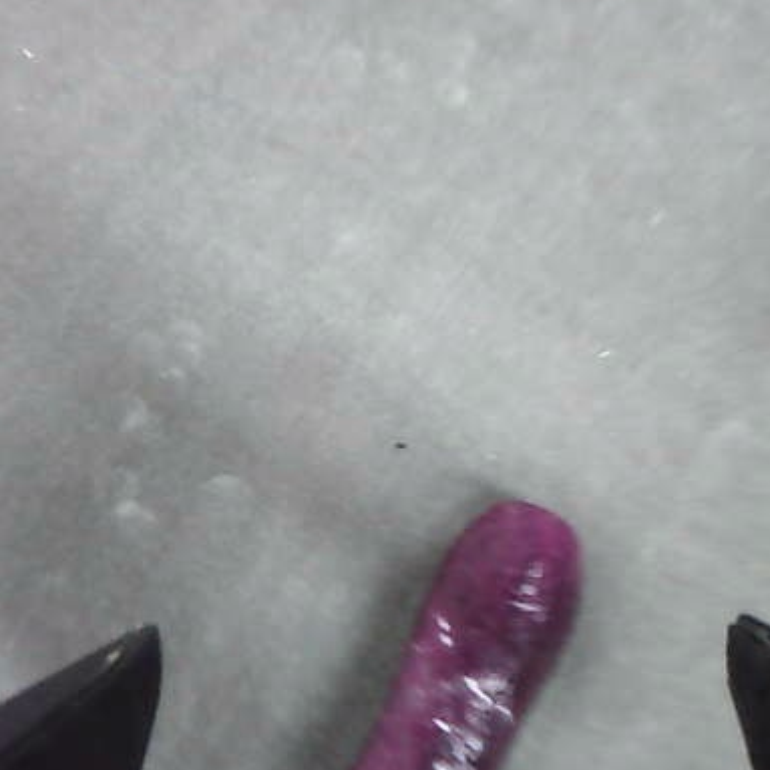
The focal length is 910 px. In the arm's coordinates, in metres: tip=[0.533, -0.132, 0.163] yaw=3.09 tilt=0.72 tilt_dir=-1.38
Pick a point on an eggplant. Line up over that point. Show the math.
Eggplant: pixel (453, 746)
Spot straight below the gripper: (549, 716)
Offset right in the picture ~ -0.023 m
Offset up in the picture ~ -0.009 m
Picture right, in the arm's axes = (cos(yaw), sin(yaw)) = (cos(3.09), sin(3.09)) = (-0.999, 0.052)
Picture up, in the arm's axes = (-sin(yaw), cos(yaw)) = (-0.052, -0.999)
Move = offset right * picture right + offset up * picture up = -0.023 * (-0.999, 0.052) + (-0.009) * (-0.052, -0.999) = (0.023, 0.008) m
New position = tip + move = (0.533, -0.132) + (0.023, 0.008) = (0.556, -0.124) m
Length of the move = sqrt(0.023**2 + 0.008**2) = 0.024 m
Lined up already (within 0.02 m)? 0.024 >= 0.02, so no
